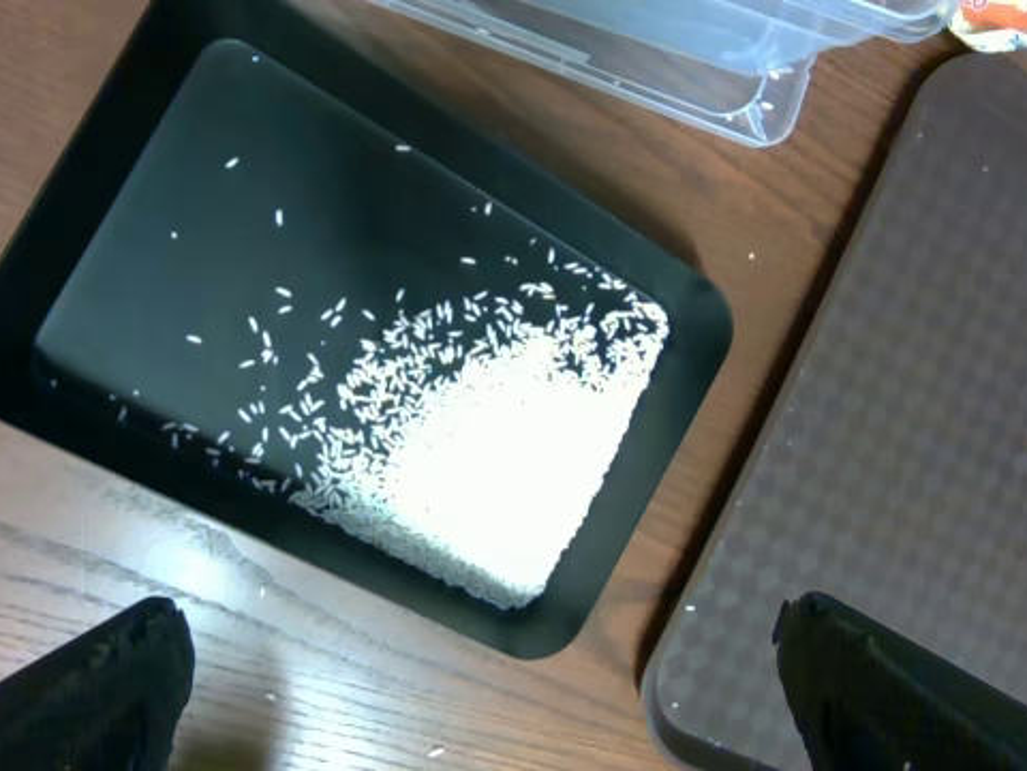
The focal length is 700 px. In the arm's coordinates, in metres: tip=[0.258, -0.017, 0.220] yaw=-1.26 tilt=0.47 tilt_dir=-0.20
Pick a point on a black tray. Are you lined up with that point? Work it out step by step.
Black tray: pixel (334, 86)
Where the gripper would land: (355, 434)
Offset right in the picture ≈ -0.010 m
Offset up in the picture ≈ 0.155 m
Picture right, in the arm's axes = (cos(yaw), sin(yaw)) = (cos(-1.26), sin(-1.26)) = (0.306, -0.952)
Picture up, in the arm's axes = (-sin(yaw), cos(yaw)) = (0.952, 0.306)
Move = offset right × picture right + offset up × picture up = -0.010 × (0.306, -0.952) + 0.155 × (0.952, 0.306) = (0.144, 0.057) m
Goal = tip + move = (0.258, -0.017) + (0.144, 0.057) = (0.402, 0.040) m
Distance to move = √(0.144² + 0.057²) = 0.155 m
Lined up (within 0.02 m)? 0.155 ≥ 0.02, so no
